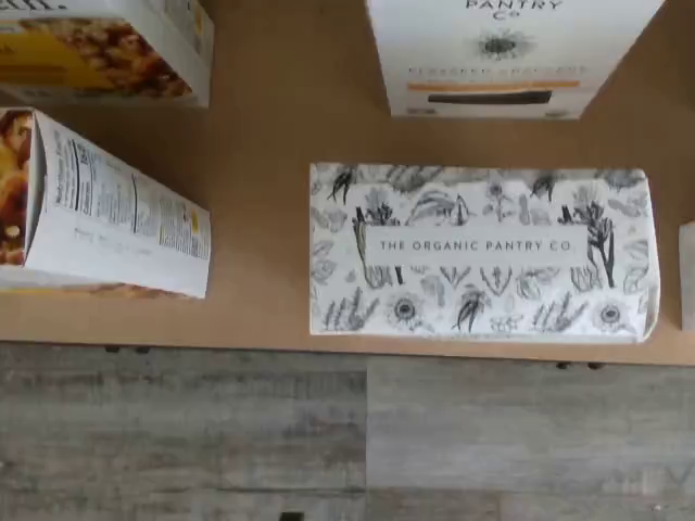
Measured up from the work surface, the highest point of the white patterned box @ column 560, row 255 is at 19.3 cm.
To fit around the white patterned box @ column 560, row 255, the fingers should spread 6.1 cm.
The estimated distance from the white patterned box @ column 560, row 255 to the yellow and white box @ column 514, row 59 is 14.2 cm.
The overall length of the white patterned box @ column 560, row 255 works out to 12.0 cm.
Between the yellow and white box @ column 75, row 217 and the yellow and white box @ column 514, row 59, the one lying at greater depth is the yellow and white box @ column 514, row 59.
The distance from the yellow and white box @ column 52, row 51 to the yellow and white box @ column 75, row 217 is 14.4 cm.
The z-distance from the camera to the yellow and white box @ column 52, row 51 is 35.0 cm.
